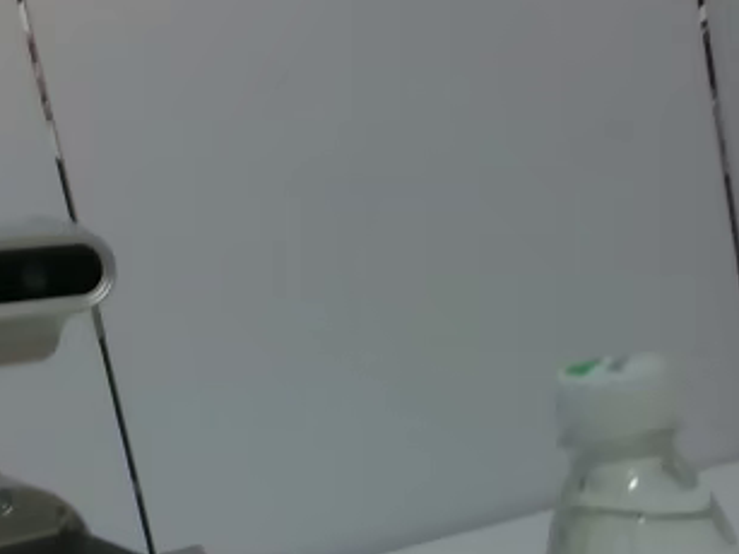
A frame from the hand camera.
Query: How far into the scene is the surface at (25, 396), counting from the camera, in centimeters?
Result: 83
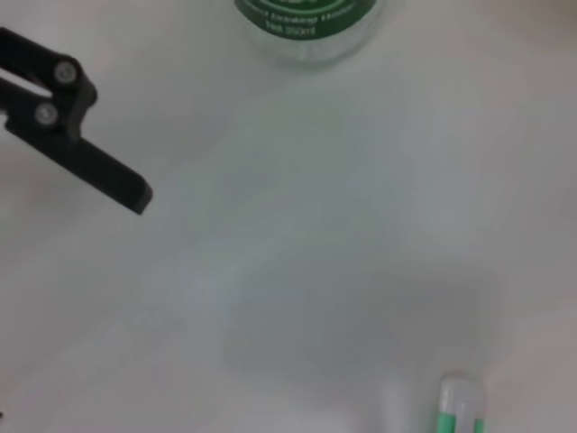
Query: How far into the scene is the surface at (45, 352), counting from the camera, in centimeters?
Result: 21
